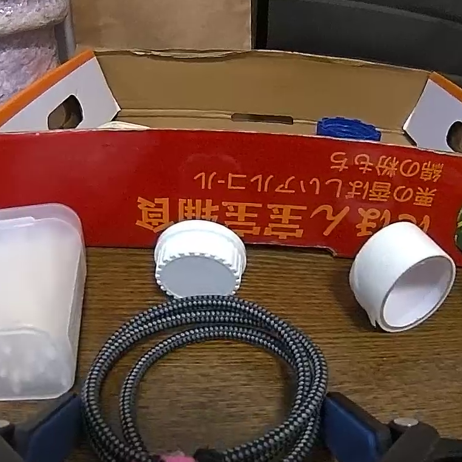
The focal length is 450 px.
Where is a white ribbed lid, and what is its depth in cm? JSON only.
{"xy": [201, 267], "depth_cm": 18.9}
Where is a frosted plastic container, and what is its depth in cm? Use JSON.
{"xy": [2, 302], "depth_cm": 15.7}
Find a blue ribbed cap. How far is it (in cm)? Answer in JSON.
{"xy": [349, 128], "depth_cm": 35.0}
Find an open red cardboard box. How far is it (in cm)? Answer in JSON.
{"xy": [267, 198], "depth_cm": 21.5}
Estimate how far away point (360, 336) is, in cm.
19.3
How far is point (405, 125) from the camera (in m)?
0.394
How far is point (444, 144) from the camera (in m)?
0.326
